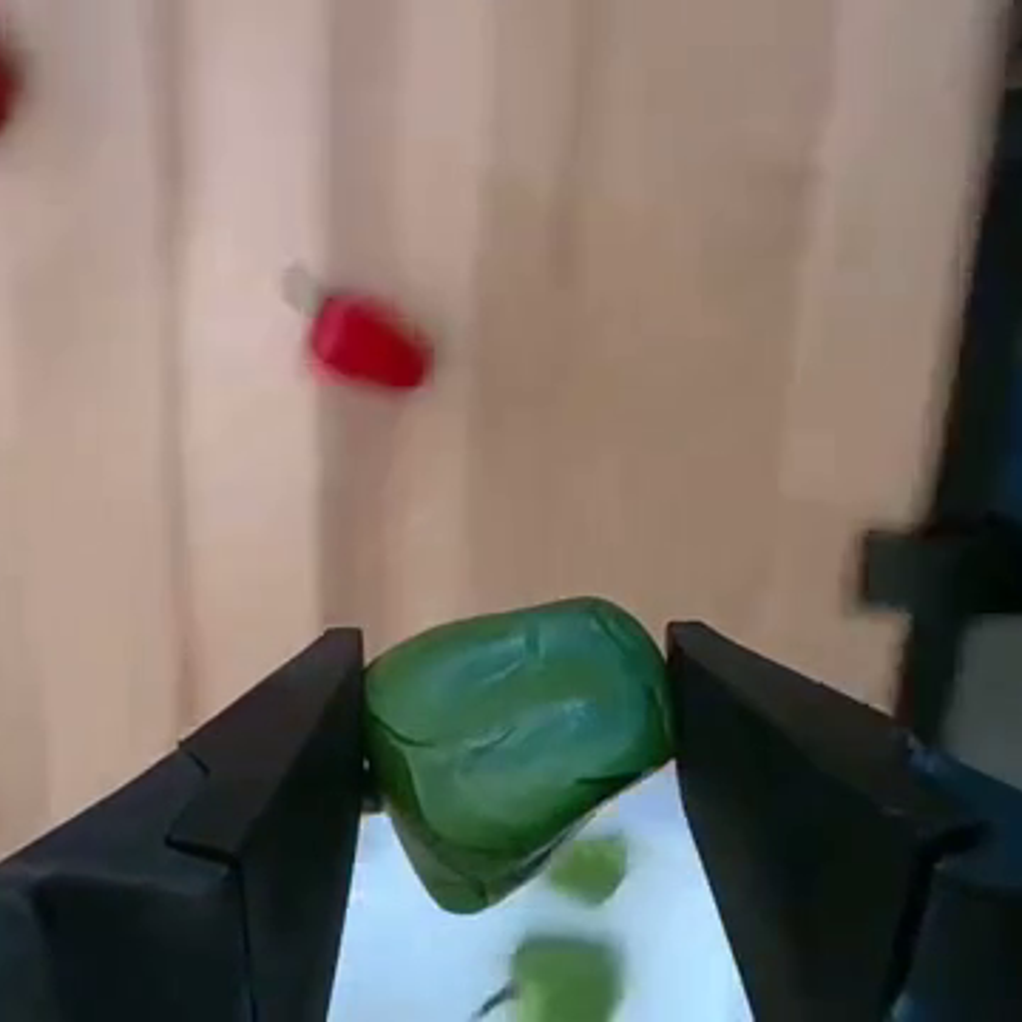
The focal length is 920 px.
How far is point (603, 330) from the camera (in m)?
0.27
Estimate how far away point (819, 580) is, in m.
0.29
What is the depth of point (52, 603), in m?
0.30
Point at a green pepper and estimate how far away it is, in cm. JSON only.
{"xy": [518, 696], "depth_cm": 9.4}
